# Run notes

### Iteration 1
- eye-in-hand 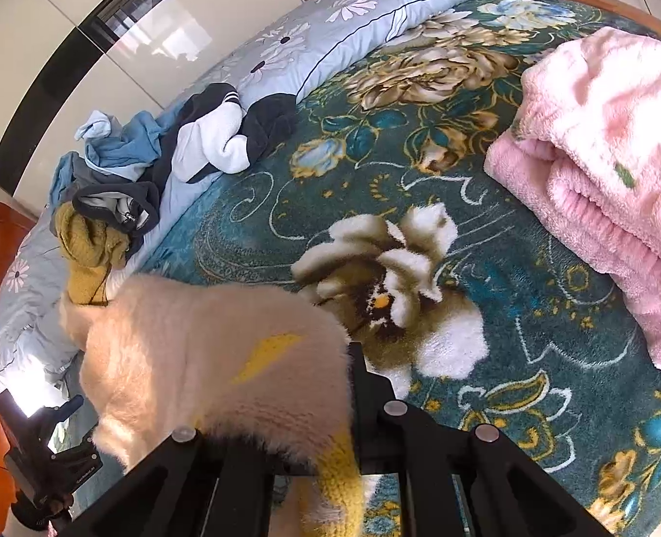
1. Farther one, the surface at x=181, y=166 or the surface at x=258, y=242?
Of the surface at x=181, y=166 and the surface at x=258, y=242, the one sitting further away is the surface at x=181, y=166.

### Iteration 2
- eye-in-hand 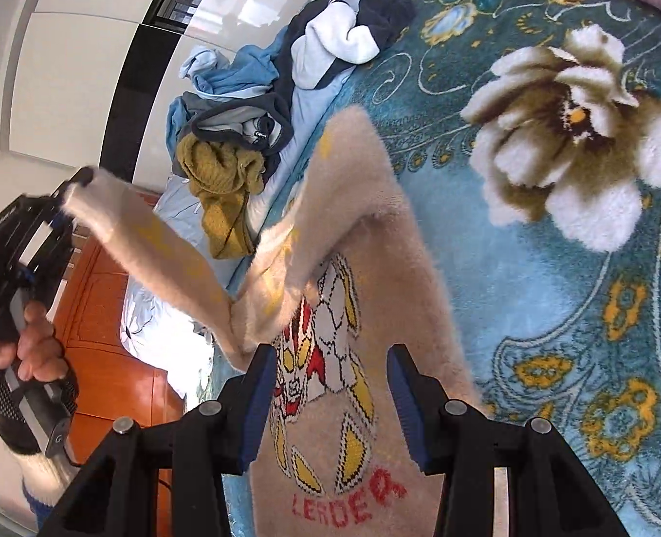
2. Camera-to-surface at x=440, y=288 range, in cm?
The surface at x=440, y=288 lies at roughly 17.5 cm from the camera.
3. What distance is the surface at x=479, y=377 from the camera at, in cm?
The surface at x=479, y=377 is at a depth of 13.7 cm.
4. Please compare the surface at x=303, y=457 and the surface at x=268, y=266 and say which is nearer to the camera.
Checking the surface at x=303, y=457 against the surface at x=268, y=266, the one with less depth is the surface at x=303, y=457.

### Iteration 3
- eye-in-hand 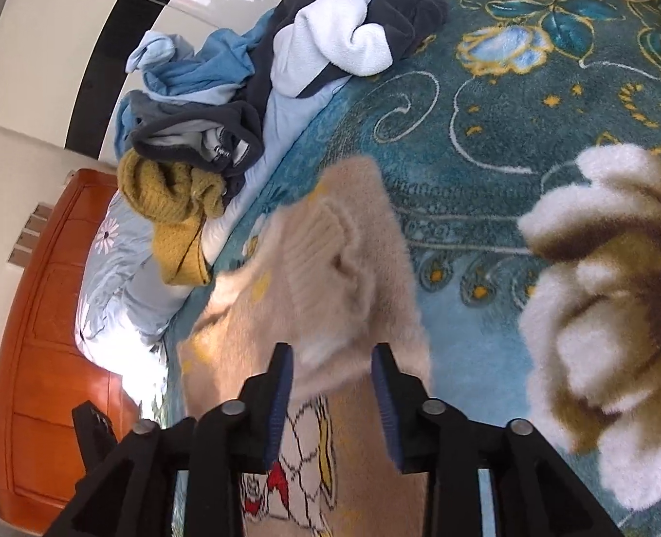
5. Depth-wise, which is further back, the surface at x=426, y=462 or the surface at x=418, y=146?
Of the surface at x=426, y=462 and the surface at x=418, y=146, the more remote from the camera is the surface at x=418, y=146.
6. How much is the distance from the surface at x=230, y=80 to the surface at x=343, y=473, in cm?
A string stretched from the surface at x=230, y=80 to the surface at x=343, y=473 would measure 42.8 cm.
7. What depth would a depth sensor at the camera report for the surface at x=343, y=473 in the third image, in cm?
Looking through the camera, the surface at x=343, y=473 in the third image is about 14.1 cm away.
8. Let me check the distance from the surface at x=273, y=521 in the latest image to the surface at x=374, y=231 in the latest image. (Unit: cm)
The Euclidean distance from the surface at x=273, y=521 in the latest image to the surface at x=374, y=231 in the latest image measures 24.2 cm.

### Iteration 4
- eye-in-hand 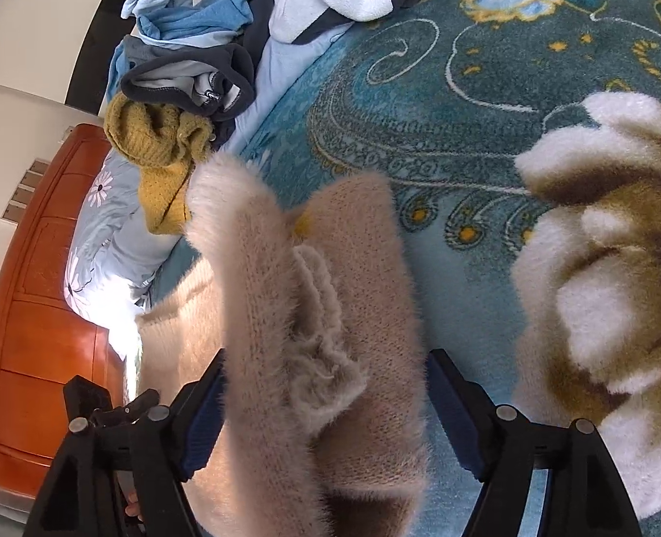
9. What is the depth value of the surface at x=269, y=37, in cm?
The picture puts the surface at x=269, y=37 at a depth of 29.0 cm.
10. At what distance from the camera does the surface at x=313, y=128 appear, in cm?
The picture puts the surface at x=313, y=128 at a depth of 24.1 cm.
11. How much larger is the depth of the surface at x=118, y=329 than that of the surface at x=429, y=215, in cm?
Along the viewing axis, the surface at x=118, y=329 lies beyond the surface at x=429, y=215 by 59.6 cm.
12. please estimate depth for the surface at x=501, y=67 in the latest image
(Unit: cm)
Looking through the camera, the surface at x=501, y=67 in the latest image is about 11.5 cm away.
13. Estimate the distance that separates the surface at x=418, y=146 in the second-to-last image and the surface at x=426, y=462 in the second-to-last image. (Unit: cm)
From the surface at x=418, y=146 in the second-to-last image to the surface at x=426, y=462 in the second-to-last image it is 19.3 cm.

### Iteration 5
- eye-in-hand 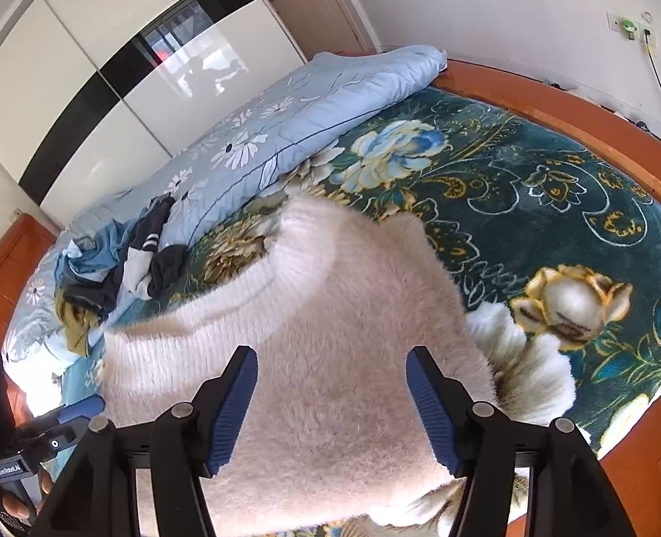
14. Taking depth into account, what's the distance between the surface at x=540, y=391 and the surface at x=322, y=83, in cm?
The real-world distance between the surface at x=540, y=391 and the surface at x=322, y=83 is approximately 93.8 cm.
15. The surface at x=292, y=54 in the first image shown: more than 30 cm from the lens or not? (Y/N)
Y
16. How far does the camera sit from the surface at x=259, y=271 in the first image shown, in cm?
Relative to the camera, the surface at x=259, y=271 in the first image shown sits at a depth of 29.2 cm.
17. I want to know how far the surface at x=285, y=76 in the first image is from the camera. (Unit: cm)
Looking through the camera, the surface at x=285, y=76 in the first image is about 39.8 cm away.
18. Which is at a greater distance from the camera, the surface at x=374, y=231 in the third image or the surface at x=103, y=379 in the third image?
Of the pair the surface at x=374, y=231 in the third image and the surface at x=103, y=379 in the third image, the one farther out is the surface at x=103, y=379 in the third image.
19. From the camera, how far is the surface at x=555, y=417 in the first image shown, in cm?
The depth of the surface at x=555, y=417 in the first image shown is 11.6 cm.
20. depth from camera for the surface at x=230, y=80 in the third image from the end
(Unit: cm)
The distance from the camera to the surface at x=230, y=80 in the third image from the end is 32.0 cm.
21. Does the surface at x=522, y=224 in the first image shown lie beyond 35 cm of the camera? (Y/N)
N
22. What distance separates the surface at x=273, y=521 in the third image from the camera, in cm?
In camera coordinates, the surface at x=273, y=521 in the third image has a depth of 17.2 cm.
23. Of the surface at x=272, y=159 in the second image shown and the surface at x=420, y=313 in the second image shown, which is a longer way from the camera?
Between the surface at x=420, y=313 in the second image shown and the surface at x=272, y=159 in the second image shown, the one that lies farther from the camera is the surface at x=272, y=159 in the second image shown.
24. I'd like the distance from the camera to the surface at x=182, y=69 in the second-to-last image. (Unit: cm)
The picture puts the surface at x=182, y=69 in the second-to-last image at a depth of 24.4 cm.
